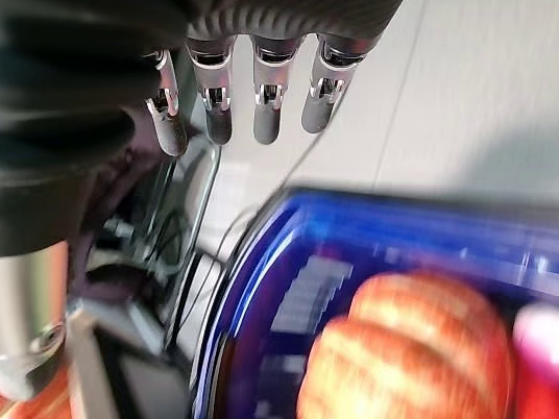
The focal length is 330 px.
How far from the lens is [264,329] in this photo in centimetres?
34.3

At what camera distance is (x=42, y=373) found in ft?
0.225

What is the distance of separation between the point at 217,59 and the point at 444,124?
0.520 metres

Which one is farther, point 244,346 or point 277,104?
point 244,346

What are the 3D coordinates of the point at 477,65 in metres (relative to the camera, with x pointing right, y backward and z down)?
(0.290, -0.547, -0.213)

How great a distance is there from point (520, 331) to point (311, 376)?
0.184 meters

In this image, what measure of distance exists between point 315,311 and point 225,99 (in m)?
0.276

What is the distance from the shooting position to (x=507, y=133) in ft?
1.676

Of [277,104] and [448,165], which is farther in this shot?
[448,165]

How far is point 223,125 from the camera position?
0.558 ft

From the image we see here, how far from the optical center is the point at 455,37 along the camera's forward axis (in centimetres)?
57.3

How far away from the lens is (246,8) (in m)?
0.071

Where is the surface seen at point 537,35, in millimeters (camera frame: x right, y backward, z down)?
(347, -506, -234)

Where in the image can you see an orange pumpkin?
[394, 370]

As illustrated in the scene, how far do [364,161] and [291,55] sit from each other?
0.513 meters

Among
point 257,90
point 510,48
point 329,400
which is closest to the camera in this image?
point 257,90

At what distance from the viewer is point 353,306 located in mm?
348

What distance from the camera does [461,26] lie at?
570mm
